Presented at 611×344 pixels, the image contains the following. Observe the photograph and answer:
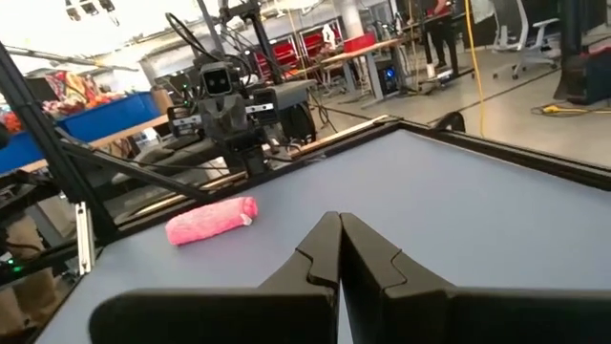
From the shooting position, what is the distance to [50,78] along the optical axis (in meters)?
2.364

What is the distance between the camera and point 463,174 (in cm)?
48.4

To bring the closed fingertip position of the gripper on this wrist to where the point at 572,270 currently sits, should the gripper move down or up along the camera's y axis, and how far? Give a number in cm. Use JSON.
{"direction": "down", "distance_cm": 6.5}

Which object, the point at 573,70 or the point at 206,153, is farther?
the point at 573,70

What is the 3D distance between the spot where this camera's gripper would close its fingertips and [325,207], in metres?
0.425

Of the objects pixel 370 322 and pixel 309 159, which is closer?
pixel 370 322

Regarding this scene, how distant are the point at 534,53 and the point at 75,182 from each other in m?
5.754

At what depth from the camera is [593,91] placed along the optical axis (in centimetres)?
292.3

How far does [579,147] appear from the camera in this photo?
2264 mm

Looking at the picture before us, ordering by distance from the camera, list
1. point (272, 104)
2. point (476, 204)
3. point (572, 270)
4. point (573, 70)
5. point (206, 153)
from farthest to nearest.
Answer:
point (573, 70) → point (206, 153) → point (272, 104) → point (476, 204) → point (572, 270)

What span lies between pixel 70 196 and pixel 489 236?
0.776 m

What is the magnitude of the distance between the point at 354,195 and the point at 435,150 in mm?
201

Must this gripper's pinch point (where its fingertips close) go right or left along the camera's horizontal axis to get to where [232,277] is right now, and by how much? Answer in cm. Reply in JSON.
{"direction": "left", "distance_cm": 11.7}

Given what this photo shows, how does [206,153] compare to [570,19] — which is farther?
[570,19]

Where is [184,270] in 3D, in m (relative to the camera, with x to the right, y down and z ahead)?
(-0.198, 0.155, 0.490)

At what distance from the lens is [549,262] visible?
279 millimetres

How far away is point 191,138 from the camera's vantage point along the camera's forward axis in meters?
1.193

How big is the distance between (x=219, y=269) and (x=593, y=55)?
391.1 centimetres

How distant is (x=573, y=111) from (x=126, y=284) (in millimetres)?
3691

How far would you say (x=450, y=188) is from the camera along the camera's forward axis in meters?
0.459

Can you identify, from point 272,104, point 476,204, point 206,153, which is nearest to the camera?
point 476,204

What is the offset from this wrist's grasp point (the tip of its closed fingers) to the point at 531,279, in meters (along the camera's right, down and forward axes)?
(0.186, 0.074, 0.159)

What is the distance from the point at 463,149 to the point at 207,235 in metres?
0.496

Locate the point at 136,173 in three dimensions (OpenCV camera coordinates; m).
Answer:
(-0.377, -0.001, 0.670)

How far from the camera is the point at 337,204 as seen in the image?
1.736 feet

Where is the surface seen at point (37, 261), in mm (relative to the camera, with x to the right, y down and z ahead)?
(-624, 201, 702)

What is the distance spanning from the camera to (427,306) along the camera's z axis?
43 millimetres
